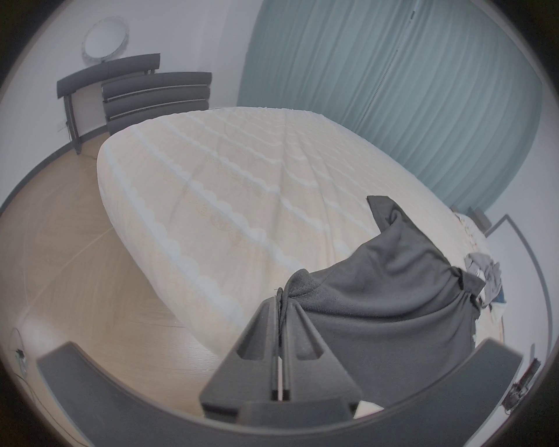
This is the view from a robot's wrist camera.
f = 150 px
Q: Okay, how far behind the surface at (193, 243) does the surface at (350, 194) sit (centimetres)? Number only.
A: 15.3
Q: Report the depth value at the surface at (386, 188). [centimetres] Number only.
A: 41.3
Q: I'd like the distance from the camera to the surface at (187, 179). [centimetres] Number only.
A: 19.2
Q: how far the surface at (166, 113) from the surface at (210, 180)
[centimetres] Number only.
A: 180.9
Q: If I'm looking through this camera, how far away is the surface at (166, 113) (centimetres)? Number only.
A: 114.5
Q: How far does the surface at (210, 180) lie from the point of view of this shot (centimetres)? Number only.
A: 20.4
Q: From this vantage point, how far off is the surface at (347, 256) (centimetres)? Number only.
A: 18.9
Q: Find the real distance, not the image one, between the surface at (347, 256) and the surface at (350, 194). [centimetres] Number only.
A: 16.1
